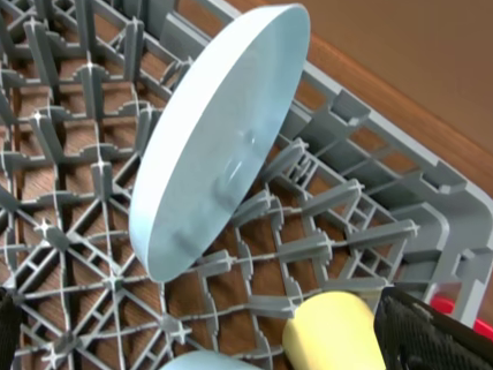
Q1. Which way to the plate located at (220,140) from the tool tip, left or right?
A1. right

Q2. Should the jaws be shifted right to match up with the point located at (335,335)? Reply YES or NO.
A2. YES

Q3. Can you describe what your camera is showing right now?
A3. I see a grey plastic rack on a brown surface, with a pale blue dish standing in it and a rounded yellow item and another pale blue item near the bottom edge.

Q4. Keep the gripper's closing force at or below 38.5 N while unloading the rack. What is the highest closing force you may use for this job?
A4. 38.5 N

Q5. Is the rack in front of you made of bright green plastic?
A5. No, the rack is grey.

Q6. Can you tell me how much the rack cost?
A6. I can't tell its price.

